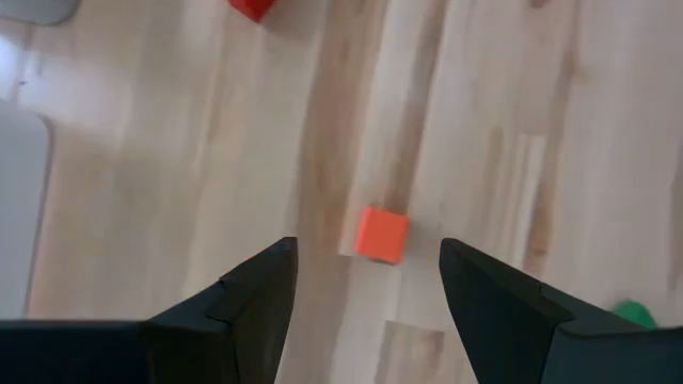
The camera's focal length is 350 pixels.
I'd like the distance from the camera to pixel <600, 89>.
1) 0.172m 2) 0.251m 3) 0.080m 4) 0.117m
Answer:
2
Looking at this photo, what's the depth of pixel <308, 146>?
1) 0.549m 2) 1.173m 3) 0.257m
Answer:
3
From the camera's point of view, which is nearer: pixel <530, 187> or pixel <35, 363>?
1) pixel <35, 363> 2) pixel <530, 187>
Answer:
1
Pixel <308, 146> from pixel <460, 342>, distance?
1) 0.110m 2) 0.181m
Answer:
2
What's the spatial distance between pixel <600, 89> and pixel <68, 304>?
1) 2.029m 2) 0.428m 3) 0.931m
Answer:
2
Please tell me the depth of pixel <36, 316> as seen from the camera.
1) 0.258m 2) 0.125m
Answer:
1
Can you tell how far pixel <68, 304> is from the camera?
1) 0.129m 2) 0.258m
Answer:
2
